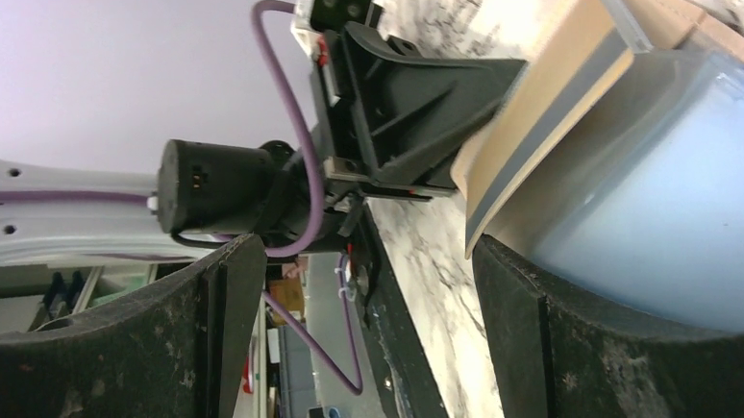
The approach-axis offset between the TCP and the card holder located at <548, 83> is 0.03 metres.
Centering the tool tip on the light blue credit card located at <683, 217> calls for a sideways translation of 0.09 metres to the right.
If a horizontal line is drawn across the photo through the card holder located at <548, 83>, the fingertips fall below it.
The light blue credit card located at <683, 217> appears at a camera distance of 0.11 metres.
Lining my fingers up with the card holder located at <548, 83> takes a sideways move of 0.06 metres to the right.
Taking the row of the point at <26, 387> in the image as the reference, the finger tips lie above it.
